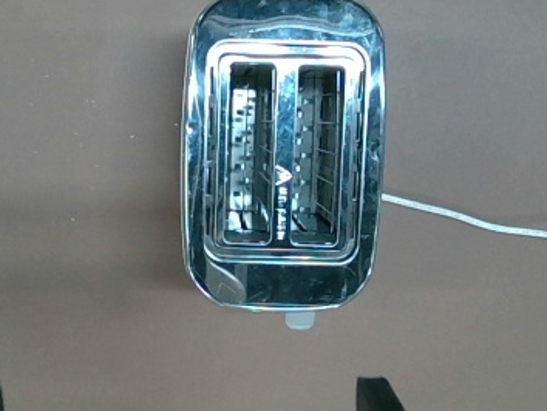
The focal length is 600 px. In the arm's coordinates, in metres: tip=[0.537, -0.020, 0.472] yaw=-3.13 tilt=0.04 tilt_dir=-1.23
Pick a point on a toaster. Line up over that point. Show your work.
Toaster: pixel (285, 170)
Spot straight below the gripper: (207, 217)
Error right in the picture: about 0.063 m
Error up in the picture: about 0.034 m
Picture right, in the arm's axes = (cos(yaw), sin(yaw)) = (cos(-3.13), sin(-3.13)) = (-1.000, -0.012)
Picture up, in the arm's axes = (-sin(yaw), cos(yaw)) = (0.012, -1.000)
Move = error right * picture right + error up * picture up = 0.063 * (-1.000, -0.012) + 0.034 * (0.012, -1.000) = (-0.063, -0.035) m
New position = tip + move = (0.537, -0.020) + (-0.063, -0.035) = (0.474, -0.055) m
Distance to move = sqrt((-0.063)^2 + (-0.035)^2) = 0.072 m
Lined up before the move (within 0.02 m)? 0.072 >= 0.02, so no
